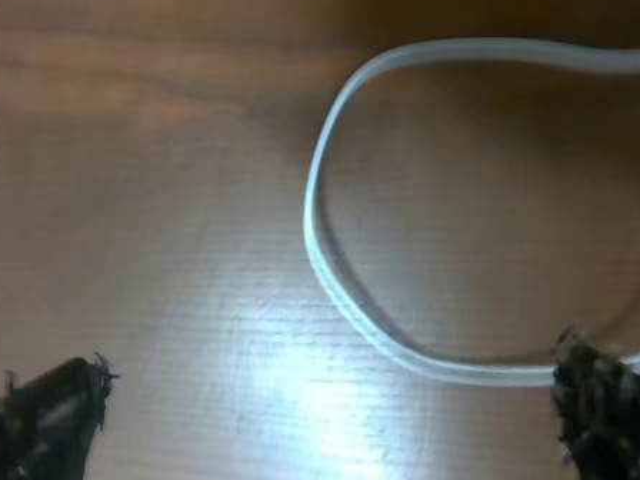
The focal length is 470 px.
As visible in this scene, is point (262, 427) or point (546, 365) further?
point (262, 427)

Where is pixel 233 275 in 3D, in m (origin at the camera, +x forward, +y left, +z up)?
(0.186, 0.035, -0.014)

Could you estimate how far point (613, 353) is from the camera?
0.554 feet

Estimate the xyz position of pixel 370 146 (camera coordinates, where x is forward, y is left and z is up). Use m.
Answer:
(0.166, -0.018, 0.034)

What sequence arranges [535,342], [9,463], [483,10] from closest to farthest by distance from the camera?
1. [9,463]
2. [483,10]
3. [535,342]

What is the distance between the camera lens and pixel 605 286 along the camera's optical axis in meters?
0.164

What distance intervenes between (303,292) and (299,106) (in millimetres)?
71

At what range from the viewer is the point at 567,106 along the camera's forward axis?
6.02 inches

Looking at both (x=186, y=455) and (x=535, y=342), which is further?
(x=186, y=455)

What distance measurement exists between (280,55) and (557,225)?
0.376 ft

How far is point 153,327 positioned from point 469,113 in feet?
0.497

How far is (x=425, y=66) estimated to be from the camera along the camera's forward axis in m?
0.157

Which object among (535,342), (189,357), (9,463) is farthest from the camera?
(189,357)

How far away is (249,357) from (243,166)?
0.079m

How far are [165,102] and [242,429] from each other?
139mm

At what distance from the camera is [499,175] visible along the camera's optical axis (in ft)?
0.529

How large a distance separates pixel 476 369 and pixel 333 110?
11.1 centimetres

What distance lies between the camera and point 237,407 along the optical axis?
0.199 metres

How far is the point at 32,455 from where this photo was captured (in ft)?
0.256

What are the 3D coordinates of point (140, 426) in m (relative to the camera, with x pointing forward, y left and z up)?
(0.210, 0.081, -0.084)

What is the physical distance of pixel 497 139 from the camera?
15.9cm

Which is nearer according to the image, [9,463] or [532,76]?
[9,463]

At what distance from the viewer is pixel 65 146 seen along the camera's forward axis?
0.607 ft
